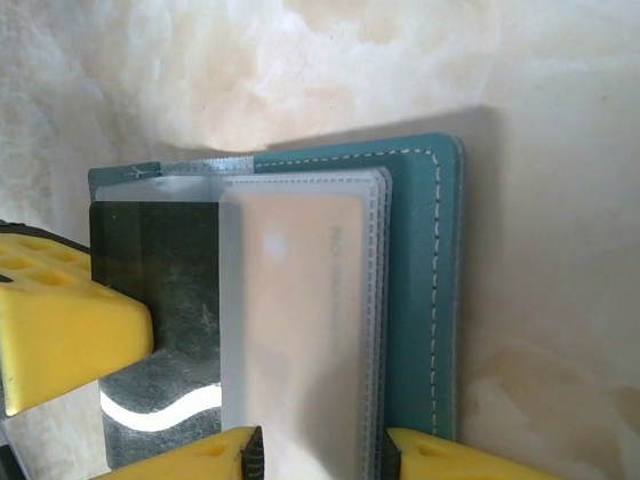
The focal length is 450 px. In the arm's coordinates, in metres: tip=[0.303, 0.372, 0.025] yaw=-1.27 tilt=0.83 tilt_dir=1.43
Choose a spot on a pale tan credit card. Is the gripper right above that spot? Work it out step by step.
Pale tan credit card: at (297, 332)
Spot straight below the gripper: (329, 446)
Offset right in the picture ≈ -0.008 m
Offset up in the picture ≈ 0.024 m
Picture right, in the arm's axes = (cos(yaw), sin(yaw)) = (cos(-1.27), sin(-1.27)) = (0.296, -0.955)
Picture up, in the arm's axes = (-sin(yaw), cos(yaw)) = (0.955, 0.296)
Move = offset right * picture right + offset up * picture up = -0.008 * (0.296, -0.955) + 0.024 * (0.955, 0.296) = (0.021, 0.015) m
New position = tip + move = (0.303, 0.372) + (0.021, 0.015) = (0.324, 0.387) m
Length of the move = sqrt(0.021^2 + 0.015^2) = 0.026 m
Lined up (within 0.02 m)? 0.026 >= 0.02, so no
